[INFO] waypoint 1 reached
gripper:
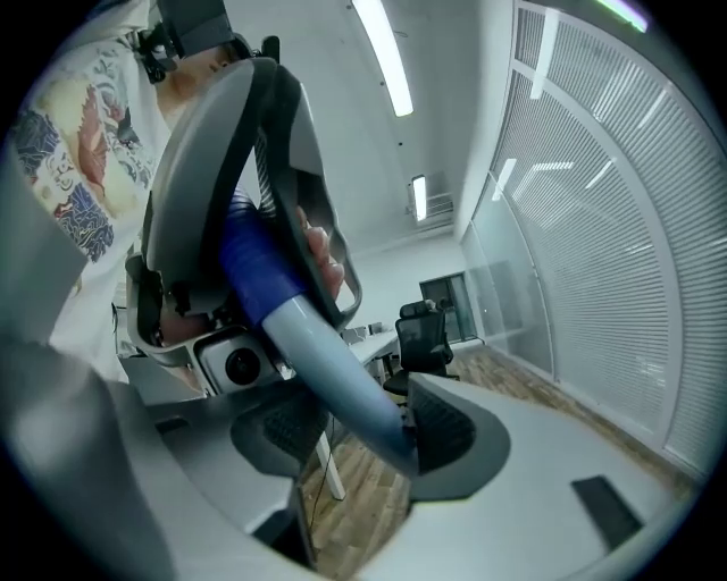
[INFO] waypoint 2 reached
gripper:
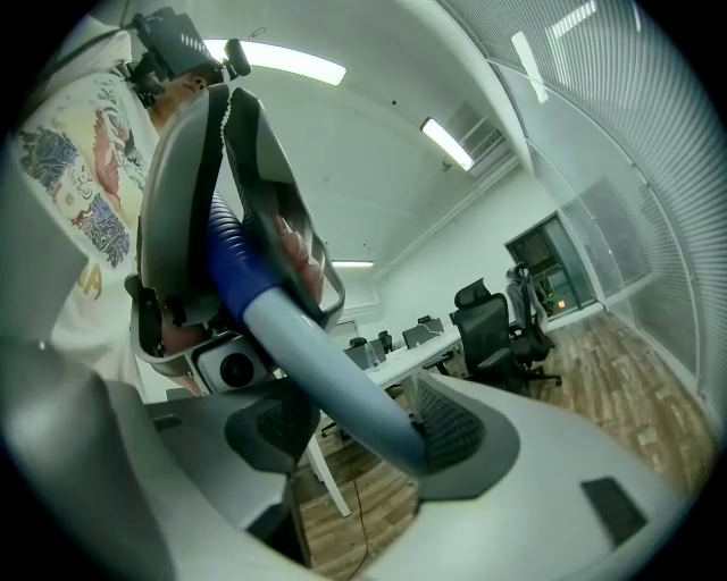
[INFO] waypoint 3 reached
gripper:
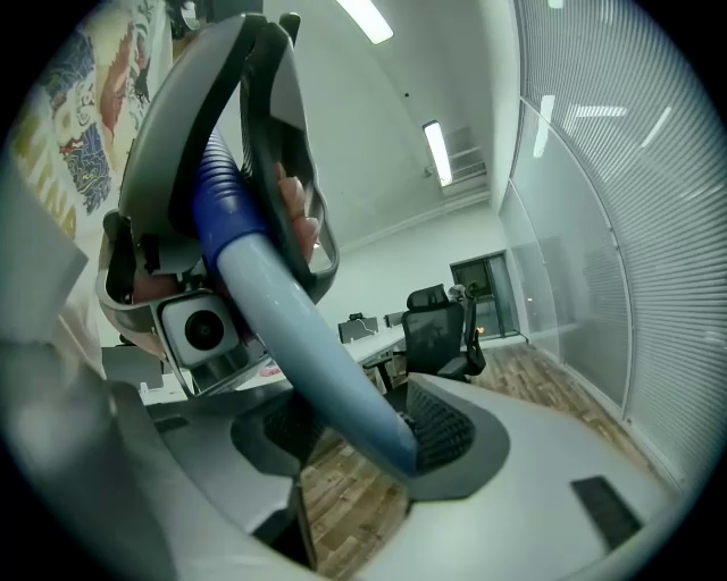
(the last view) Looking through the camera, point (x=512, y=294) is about 3.2 metres away.
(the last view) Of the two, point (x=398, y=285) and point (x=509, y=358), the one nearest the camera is point (x=509, y=358).
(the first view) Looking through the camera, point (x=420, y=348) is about 1.9 metres away.
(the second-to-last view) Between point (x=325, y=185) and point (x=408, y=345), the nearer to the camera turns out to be point (x=408, y=345).
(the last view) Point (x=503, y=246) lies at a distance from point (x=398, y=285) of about 2.5 metres.
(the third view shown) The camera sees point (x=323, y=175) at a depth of 2.8 metres.
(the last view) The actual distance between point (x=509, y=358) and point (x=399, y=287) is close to 2.7 metres.
